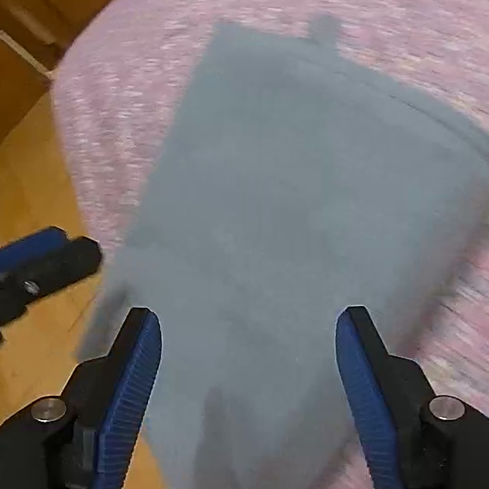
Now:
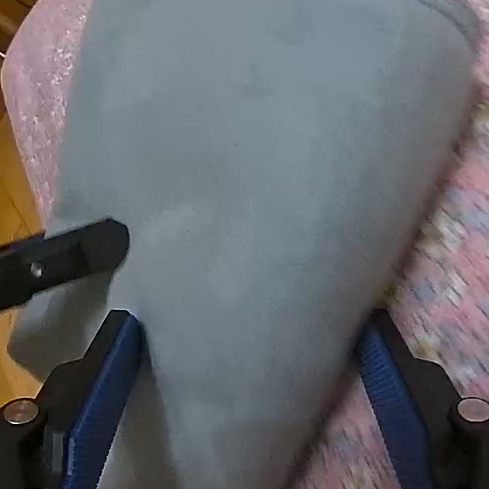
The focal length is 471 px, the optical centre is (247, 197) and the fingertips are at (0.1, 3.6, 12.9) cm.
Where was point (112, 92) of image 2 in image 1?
[200, 155]
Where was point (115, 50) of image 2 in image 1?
[208, 122]
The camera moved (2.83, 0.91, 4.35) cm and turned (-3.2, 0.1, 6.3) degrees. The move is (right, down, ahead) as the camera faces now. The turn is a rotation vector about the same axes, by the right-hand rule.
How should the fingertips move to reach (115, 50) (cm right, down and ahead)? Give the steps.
Match in image 1: (208, 122)
Lens distortion: too large to triangulate
Depth by eye ~ 15.6 cm
Right of the camera ~ -4.7 cm
Down from the camera ~ -5.2 cm
From the fingertips = (right, down, depth) - fingertips = (-4.7, -5.2, 15.6) - (0.1, 3.6, 12.9) = (-4.8, -8.8, 2.7) cm
Between the fingers? no
